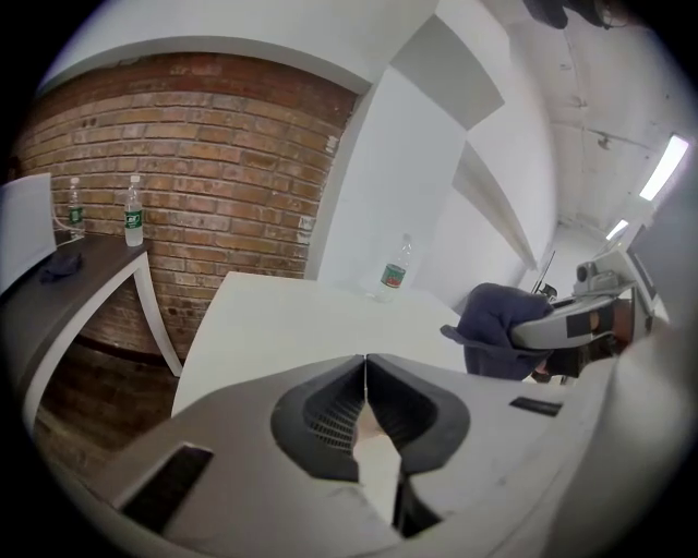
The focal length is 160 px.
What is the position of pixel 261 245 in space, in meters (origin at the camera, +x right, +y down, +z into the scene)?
(-0.336, -0.108, 0.530)

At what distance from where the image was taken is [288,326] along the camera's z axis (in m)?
0.292

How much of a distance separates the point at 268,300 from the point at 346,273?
0.827ft

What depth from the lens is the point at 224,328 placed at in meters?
0.225

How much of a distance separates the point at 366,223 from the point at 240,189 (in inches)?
16.36

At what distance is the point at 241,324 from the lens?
0.819 ft

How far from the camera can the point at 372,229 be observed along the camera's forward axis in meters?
0.487

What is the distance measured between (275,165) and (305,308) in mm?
456

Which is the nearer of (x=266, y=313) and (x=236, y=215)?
(x=266, y=313)

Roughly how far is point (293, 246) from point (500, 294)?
605 mm

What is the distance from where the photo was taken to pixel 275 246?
0.556 meters

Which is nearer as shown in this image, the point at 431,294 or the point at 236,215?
the point at 236,215

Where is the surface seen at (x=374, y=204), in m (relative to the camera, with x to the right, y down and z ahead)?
(0.054, -0.209, 0.451)

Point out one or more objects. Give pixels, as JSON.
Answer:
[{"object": "brick wall", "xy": [185, 143]}]

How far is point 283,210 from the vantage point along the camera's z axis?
51.2 cm

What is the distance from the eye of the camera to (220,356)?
0.181m

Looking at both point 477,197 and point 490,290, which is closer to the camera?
point 490,290

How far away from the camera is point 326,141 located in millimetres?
457
